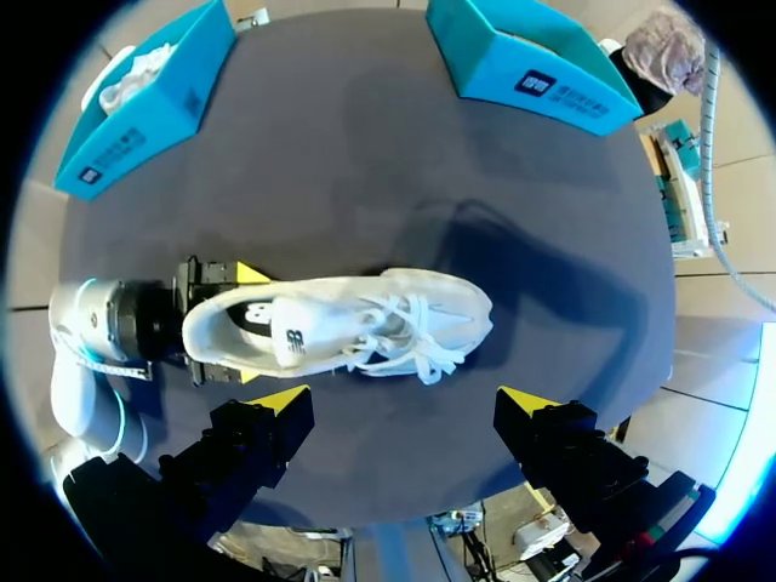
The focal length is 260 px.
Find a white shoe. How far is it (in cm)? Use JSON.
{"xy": [416, 318], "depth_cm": 20.4}
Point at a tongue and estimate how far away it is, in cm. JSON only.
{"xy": [311, 330], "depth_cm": 17.3}
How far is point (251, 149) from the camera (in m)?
0.25
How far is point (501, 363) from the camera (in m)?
0.31
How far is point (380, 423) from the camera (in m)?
0.28
